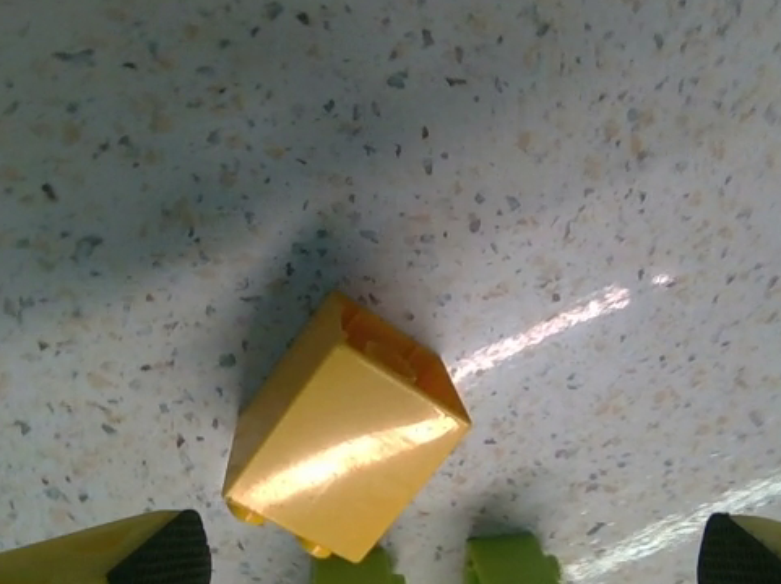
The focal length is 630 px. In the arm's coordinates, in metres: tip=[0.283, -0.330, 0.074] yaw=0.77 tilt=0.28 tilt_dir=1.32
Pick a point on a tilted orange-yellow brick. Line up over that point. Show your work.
Tilted orange-yellow brick: pixel (345, 448)
Going straight down, the gripper lands at: (418, 445)
Offset right in the picture ≈ -0.013 m
Offset up in the picture ≈ 0.001 m
Picture right, in the arm's axes = (cos(yaw), sin(yaw)) = (cos(0.77), sin(0.77)) = (0.718, 0.696)
Picture up, in the arm's axes = (-sin(yaw), cos(yaw)) = (-0.696, 0.718)
Move = offset right × picture right + offset up × picture up = -0.013 × (0.718, 0.696) + 0.001 × (-0.696, 0.718) = (-0.010, -0.008) m
Goal = tip + move = (0.283, -0.330) + (-0.010, -0.008) = (0.273, -0.338) m
Length of the move = √((-0.010)² + (-0.008)²) = 0.013 m
Already lined up (within 0.02 m)? 0.013 < 0.02, so yes
